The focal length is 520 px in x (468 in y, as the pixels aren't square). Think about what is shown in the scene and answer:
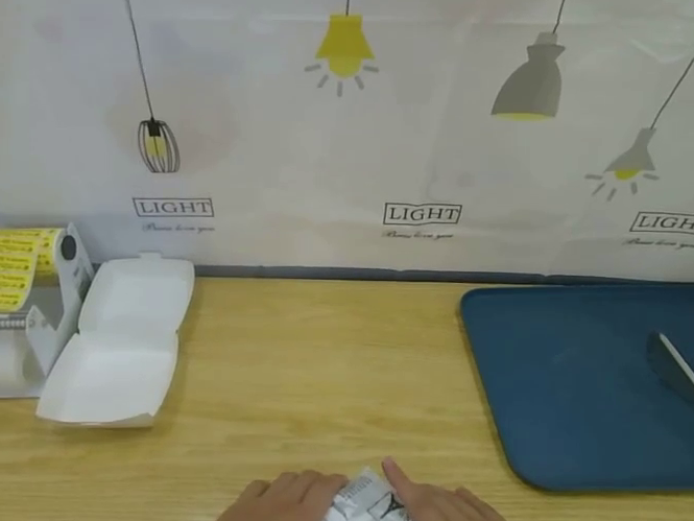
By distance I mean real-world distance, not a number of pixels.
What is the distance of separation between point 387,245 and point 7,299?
16.87 inches

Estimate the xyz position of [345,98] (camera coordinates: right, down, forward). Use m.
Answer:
(-0.003, -0.179, 0.515)

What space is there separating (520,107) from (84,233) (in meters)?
0.516

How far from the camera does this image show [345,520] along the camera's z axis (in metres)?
0.416

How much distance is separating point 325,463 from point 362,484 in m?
0.065

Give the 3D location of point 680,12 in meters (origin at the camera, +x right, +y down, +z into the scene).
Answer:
(0.277, -0.230, 0.450)

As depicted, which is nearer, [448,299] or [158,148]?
[158,148]

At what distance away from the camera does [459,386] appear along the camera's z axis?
0.577 meters

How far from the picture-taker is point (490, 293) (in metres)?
0.678

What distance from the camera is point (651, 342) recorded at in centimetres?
59.5

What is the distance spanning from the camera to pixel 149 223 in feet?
2.047

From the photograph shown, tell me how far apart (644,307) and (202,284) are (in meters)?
0.556

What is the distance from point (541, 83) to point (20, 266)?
56.9cm

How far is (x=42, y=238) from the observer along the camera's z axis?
54.7 centimetres

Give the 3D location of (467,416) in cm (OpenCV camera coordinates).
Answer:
(12.2, 17.7, 55.2)

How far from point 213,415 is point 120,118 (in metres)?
0.351

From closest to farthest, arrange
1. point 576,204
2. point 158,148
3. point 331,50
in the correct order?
point 331,50 < point 158,148 < point 576,204

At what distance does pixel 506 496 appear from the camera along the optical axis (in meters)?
0.491

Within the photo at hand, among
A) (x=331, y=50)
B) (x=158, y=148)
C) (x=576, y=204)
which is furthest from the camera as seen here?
(x=576, y=204)

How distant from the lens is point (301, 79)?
1.625 feet

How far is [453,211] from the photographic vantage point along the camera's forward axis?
2.050 ft

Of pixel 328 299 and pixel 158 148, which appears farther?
pixel 328 299

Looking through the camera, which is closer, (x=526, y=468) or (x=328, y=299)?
(x=526, y=468)
